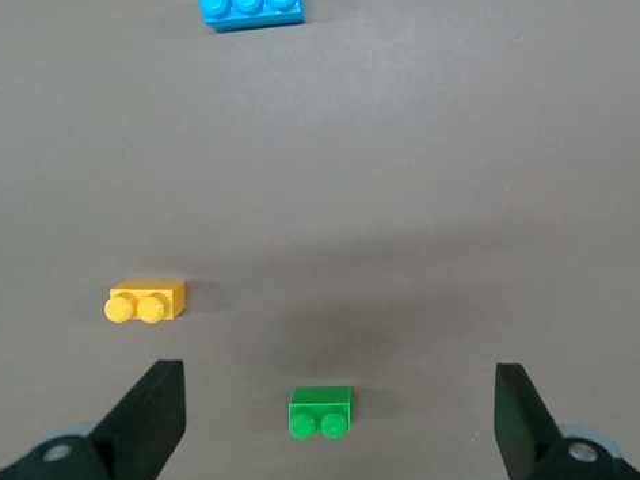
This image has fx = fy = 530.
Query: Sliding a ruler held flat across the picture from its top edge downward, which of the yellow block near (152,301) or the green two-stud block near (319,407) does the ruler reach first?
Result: The yellow block
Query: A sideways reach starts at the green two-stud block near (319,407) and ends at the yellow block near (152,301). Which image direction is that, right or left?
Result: Left
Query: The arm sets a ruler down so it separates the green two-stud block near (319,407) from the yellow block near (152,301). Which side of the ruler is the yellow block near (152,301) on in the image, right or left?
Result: Left
